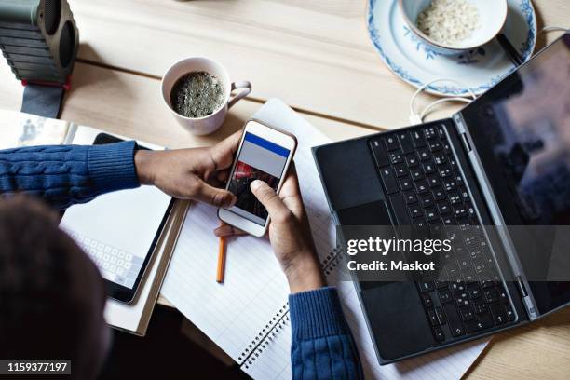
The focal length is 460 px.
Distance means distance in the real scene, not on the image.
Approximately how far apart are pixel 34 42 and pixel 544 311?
0.83 m

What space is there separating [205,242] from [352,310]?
247 millimetres

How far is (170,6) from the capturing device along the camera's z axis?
2.62 feet

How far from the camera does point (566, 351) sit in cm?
68

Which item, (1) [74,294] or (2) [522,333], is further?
(2) [522,333]

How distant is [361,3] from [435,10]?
127mm

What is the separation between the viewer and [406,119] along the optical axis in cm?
77

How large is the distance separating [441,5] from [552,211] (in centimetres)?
39

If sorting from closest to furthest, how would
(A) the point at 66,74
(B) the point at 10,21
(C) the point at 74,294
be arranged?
1. (C) the point at 74,294
2. (B) the point at 10,21
3. (A) the point at 66,74

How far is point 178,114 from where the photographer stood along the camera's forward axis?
685 millimetres

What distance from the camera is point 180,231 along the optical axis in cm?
71

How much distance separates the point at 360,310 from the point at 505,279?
0.71ft

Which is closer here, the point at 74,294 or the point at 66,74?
the point at 74,294

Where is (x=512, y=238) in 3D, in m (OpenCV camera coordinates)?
(0.33, 0.07, 0.67)

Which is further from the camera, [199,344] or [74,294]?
[199,344]

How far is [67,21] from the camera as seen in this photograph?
0.73 m

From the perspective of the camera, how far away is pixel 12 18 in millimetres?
624

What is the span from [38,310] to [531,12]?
838 mm

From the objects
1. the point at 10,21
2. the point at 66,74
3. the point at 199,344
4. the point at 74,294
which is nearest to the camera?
the point at 74,294

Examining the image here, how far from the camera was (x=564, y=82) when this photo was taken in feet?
1.99

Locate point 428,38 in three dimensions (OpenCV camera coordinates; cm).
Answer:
(23, -24, 72)

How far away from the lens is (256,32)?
792 mm

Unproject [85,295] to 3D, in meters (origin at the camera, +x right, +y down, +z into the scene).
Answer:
(-0.16, 0.09, 0.37)
